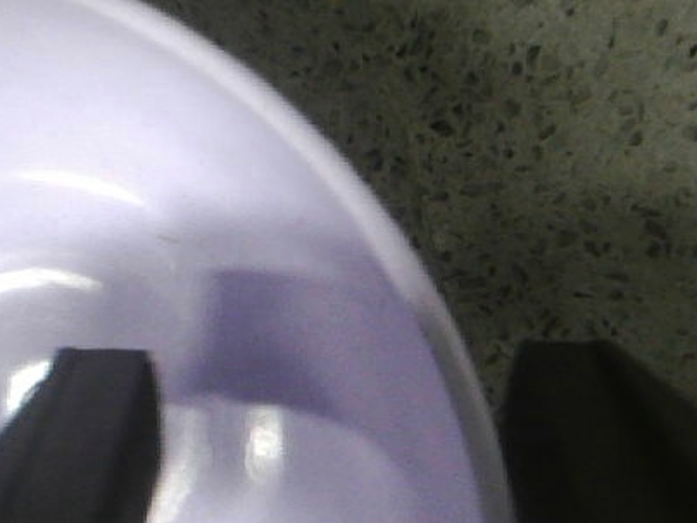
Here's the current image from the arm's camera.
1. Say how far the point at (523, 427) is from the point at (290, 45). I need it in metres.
~0.067 m
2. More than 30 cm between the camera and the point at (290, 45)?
Nope
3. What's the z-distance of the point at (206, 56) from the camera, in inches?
~3.4 in
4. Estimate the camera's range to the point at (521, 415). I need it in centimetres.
~10.3 cm
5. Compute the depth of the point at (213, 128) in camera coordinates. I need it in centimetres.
~11.3 cm
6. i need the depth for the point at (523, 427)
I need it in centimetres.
~10.2 cm
